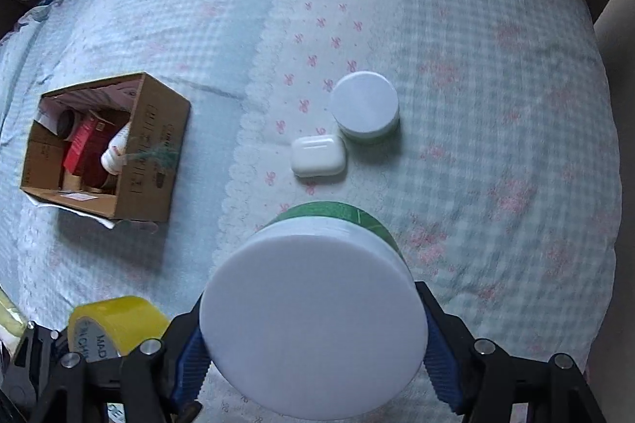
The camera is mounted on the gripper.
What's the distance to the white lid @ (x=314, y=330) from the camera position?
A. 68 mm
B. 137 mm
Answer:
A
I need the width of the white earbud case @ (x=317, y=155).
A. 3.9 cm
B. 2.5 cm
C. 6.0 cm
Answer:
C
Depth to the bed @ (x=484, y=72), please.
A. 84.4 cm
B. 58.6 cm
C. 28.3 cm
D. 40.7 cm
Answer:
C
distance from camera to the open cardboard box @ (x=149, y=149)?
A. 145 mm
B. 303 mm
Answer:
B
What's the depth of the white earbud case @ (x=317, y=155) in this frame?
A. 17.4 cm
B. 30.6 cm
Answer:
B
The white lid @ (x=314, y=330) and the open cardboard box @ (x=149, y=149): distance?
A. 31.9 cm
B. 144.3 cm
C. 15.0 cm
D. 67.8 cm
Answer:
A
